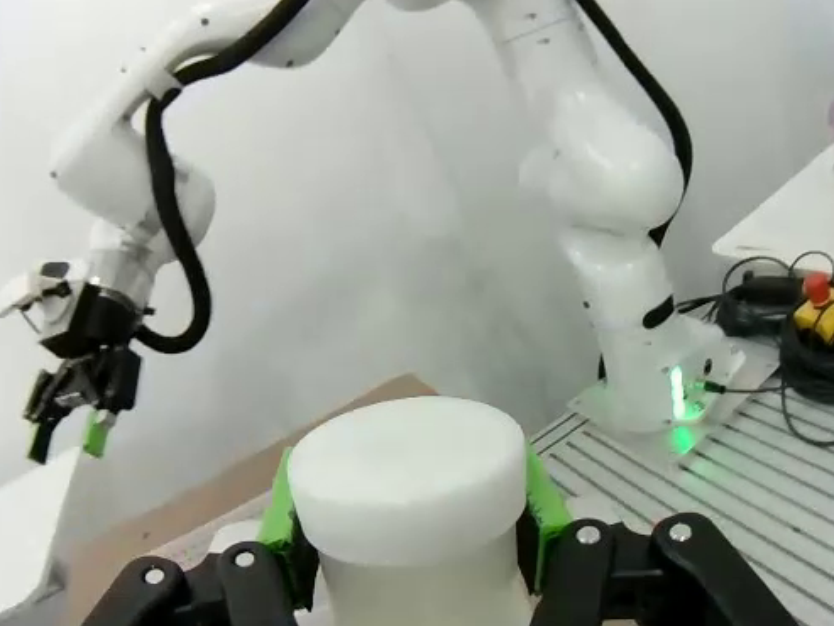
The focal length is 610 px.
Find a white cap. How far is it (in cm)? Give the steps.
Position in the image: (411, 481)
Endpoints: (293, 498), (525, 467)
Size in pixels = √((525 − 293)² + (498 − 467)²) = 234 px
Physical size ≈ 4.6 cm
Depth = focal length × physical size ÷ size in pixels = 610 × 4.6 ÷ 234 = 12.0 cm
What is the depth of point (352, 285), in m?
1.46
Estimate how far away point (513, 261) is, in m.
1.58
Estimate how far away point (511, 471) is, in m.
0.11
